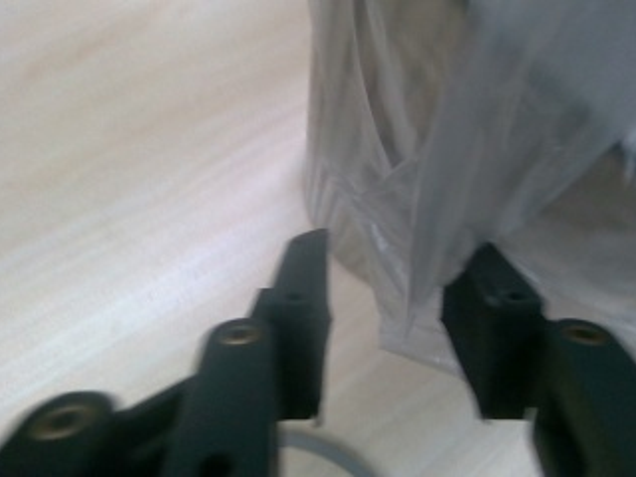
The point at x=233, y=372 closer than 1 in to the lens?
no
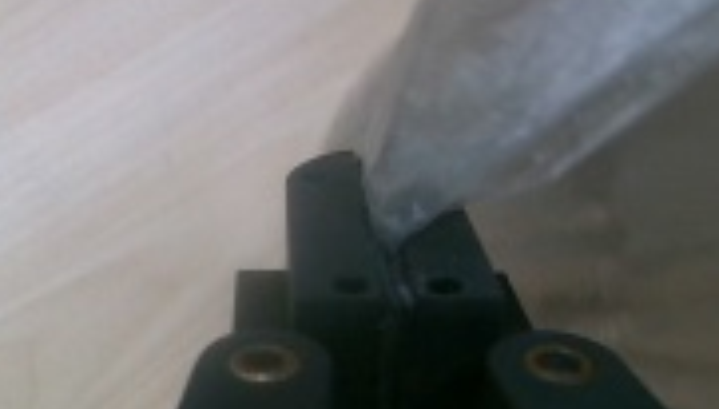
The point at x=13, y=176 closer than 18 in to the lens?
yes
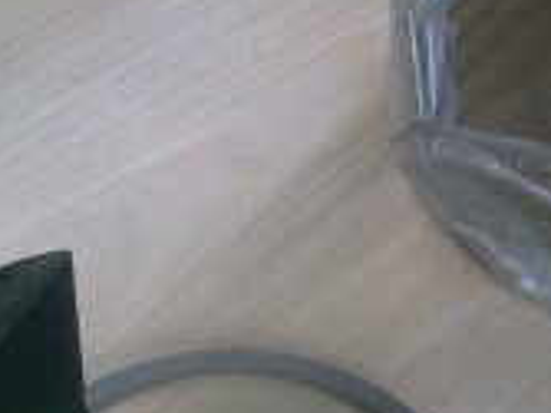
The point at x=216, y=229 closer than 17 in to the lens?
yes
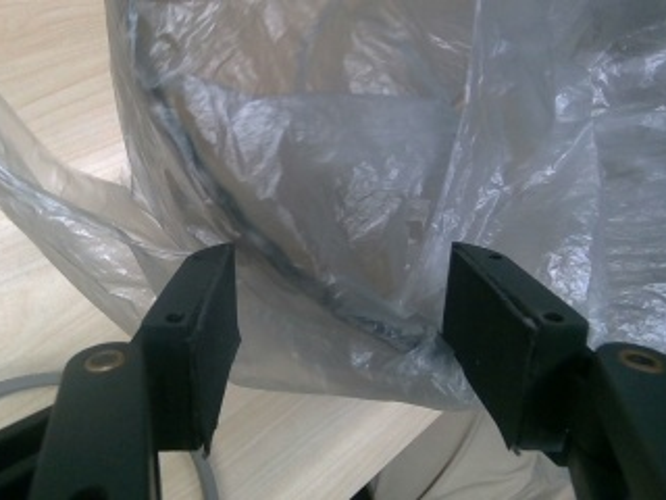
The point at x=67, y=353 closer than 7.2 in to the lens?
no
